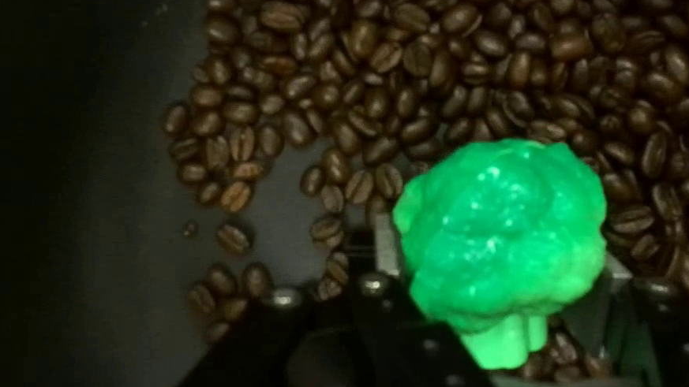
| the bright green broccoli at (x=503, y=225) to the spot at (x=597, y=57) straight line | 6.9 centimeters |
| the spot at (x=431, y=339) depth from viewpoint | 9.9 centimeters |
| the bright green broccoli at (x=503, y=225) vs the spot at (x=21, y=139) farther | the spot at (x=21, y=139) |
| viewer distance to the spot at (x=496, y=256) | 13.1 centimeters |
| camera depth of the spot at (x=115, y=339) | 18.8 centimeters |
